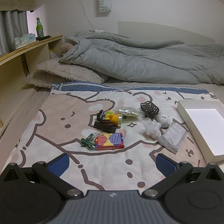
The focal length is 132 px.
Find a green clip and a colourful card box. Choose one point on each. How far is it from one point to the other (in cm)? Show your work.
Green clip: pixel (87, 142), depth ≈ 40.6 cm
Colourful card box: pixel (109, 141), depth ≈ 41.8 cm
Difference across the image ≈ 7.1 cm
Depth difference = 41.8 − 40.6 = 1.2 cm
Total distance = √(difference across the image² + depth difference²) = √(7.1² + 1.2²) = 7.2 cm
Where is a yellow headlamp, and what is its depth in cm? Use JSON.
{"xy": [113, 118], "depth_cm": 48.1}
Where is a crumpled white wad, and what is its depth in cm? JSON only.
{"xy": [153, 129], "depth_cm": 41.0}
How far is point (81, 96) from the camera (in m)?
0.640
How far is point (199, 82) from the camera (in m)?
0.795
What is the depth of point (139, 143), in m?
0.415
